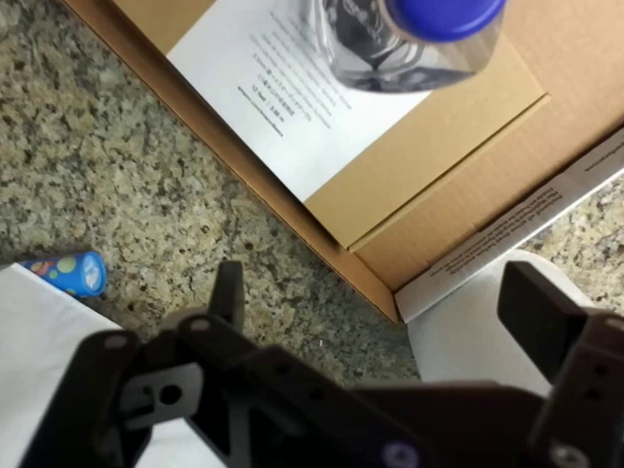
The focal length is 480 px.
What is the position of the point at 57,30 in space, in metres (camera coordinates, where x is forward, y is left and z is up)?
(0.316, 0.174, 0.139)

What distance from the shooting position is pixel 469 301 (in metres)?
0.336

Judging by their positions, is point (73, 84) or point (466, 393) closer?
point (466, 393)

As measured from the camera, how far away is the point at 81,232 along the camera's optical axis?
0.374 m

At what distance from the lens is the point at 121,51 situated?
0.283m

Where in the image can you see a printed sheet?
[283,130]

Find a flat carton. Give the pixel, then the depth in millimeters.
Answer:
(451, 136), 318 millimeters

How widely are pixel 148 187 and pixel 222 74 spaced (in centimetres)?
11.3

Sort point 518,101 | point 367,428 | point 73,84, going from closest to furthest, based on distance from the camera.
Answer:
point 367,428
point 518,101
point 73,84

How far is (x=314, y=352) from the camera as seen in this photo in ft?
1.369

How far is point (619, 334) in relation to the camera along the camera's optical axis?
117 mm

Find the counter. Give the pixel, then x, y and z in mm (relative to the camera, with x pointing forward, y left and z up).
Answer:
(179, 214), at (369, 104, 15)

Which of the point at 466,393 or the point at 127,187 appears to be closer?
the point at 466,393

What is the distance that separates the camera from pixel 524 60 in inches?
12.08

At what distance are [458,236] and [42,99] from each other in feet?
1.068

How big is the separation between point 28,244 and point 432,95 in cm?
33.1

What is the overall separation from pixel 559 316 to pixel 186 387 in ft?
0.325

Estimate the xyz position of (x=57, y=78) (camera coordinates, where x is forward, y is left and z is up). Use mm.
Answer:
(328, 180, 110)

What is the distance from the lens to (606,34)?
0.315 m

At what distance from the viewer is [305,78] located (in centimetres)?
30.1

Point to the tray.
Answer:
[600, 58]
